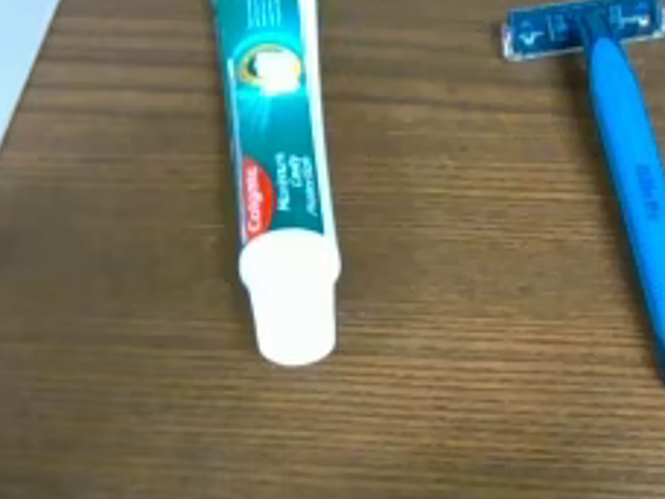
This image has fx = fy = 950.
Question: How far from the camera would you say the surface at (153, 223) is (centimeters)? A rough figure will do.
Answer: 25 centimeters

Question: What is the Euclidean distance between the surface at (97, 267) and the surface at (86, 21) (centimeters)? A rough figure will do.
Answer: 9 centimeters

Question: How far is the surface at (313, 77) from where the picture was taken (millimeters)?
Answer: 246 millimeters

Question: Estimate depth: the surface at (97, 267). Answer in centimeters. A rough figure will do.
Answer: 24 centimeters

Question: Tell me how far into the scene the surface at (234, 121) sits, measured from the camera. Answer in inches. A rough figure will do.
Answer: 9 inches

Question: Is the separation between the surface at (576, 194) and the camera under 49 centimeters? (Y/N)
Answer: Y

